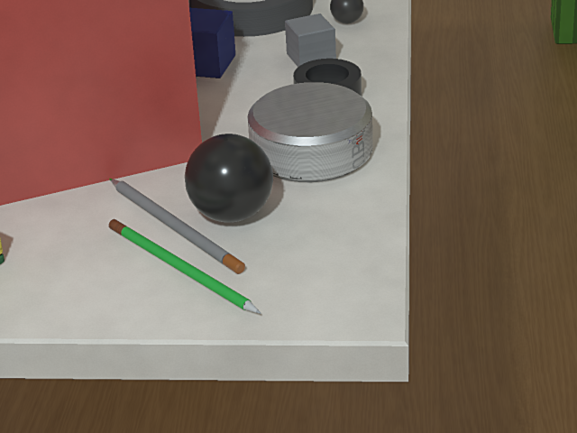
1. Which one is farther, camera-wise: the block at (309, 39) or the pen at (179, 226)? Answer in a sentence.
Seen from the camera, of the block at (309, 39) and the pen at (179, 226) the further one is the block.
2. Is it the surface at (105, 147) or the surface at (561, 5) that's farther from the camera? Answer in a sentence.
When the surface at (105, 147) and the surface at (561, 5) are compared by camera distance, the farther is the surface at (561, 5).
3. Give me the depth of the ball at (228, 178). Answer in a sentence.
The distance between the lens and the ball at (228, 178) is 35.1 in.
4. how far away is the surface at (366, 146) from the camera in this shot
Answer in a sentence.
The estimated depth of the surface at (366, 146) from the camera is 38.2 in.
